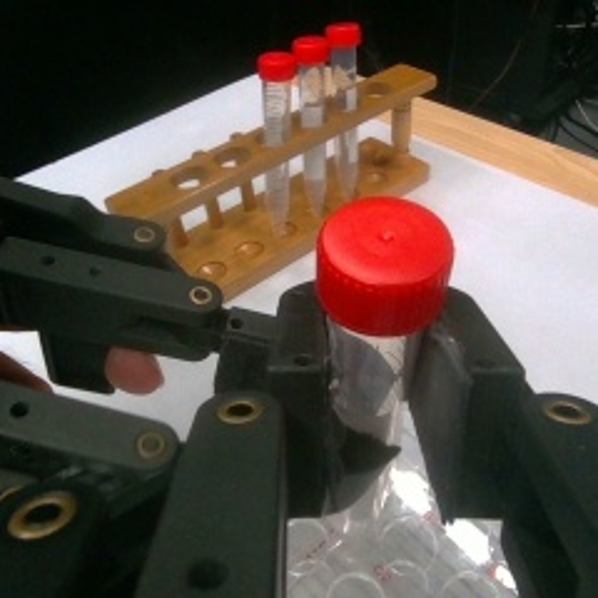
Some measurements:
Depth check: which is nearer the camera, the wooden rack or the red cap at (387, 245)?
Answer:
The red cap
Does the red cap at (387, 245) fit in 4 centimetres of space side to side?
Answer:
Yes
